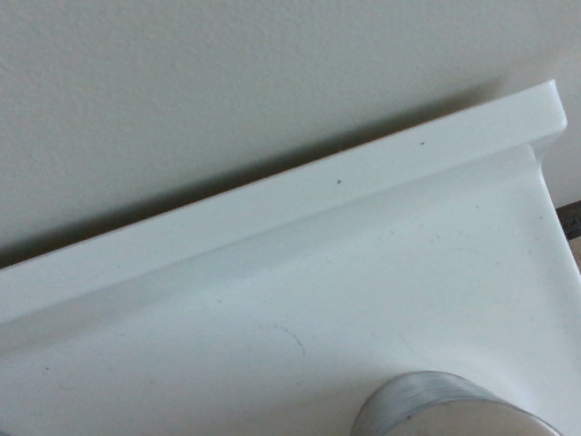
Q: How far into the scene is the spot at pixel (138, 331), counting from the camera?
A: roughly 329mm
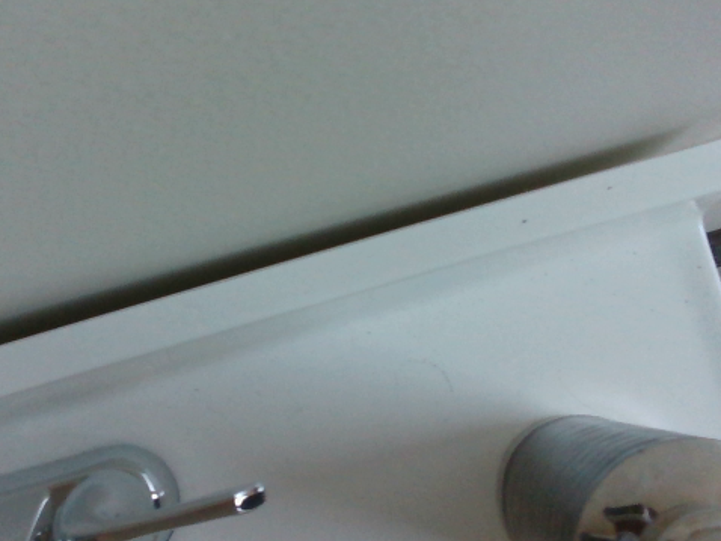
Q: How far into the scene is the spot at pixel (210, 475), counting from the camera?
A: roughly 359mm
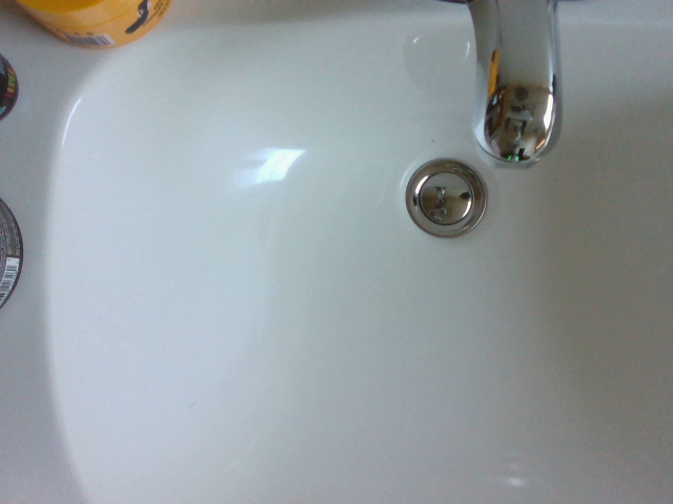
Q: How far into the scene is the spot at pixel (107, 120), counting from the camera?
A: roughly 293mm
